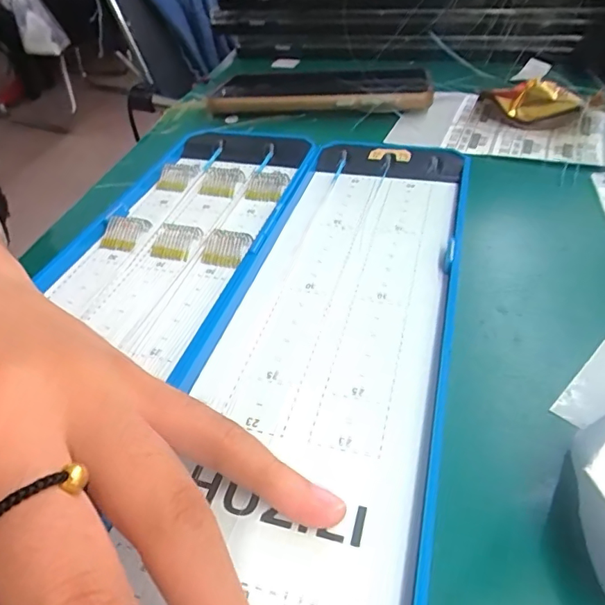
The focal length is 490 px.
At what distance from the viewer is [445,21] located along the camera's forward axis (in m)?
0.449

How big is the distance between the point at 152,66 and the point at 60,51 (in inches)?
67.93

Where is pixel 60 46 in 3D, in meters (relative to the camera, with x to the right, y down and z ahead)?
(-1.025, -1.087, 2.084)

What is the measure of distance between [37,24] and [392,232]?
7.988 feet

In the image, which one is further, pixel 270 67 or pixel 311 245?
pixel 270 67

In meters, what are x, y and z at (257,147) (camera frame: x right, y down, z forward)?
(-0.028, -0.097, 0.307)

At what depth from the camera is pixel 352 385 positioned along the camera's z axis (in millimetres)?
167

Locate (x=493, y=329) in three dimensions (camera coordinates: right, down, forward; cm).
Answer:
(7.4, 1.0, 19.0)

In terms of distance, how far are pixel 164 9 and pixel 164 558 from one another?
833mm

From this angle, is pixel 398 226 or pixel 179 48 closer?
pixel 398 226

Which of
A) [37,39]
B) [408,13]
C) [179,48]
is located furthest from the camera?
[37,39]

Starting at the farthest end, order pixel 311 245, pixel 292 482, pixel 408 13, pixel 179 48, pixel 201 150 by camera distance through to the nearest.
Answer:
pixel 179 48 > pixel 408 13 > pixel 201 150 > pixel 311 245 > pixel 292 482

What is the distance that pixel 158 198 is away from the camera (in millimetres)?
275

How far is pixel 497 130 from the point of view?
33.3cm

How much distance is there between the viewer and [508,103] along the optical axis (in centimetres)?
32.1

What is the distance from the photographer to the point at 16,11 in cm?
210.2

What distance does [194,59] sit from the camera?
778 mm

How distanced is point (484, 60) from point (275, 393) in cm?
43.7

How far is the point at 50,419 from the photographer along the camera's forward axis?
0.345ft

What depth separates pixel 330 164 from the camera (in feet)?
0.944

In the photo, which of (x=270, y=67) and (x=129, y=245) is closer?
(x=129, y=245)

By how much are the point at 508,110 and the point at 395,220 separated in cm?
15.0

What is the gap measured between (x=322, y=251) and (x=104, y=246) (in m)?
0.106
